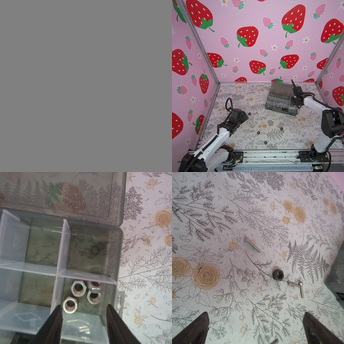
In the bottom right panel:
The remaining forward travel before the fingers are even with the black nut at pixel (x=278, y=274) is 4.2 in.
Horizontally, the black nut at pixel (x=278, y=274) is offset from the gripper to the right.
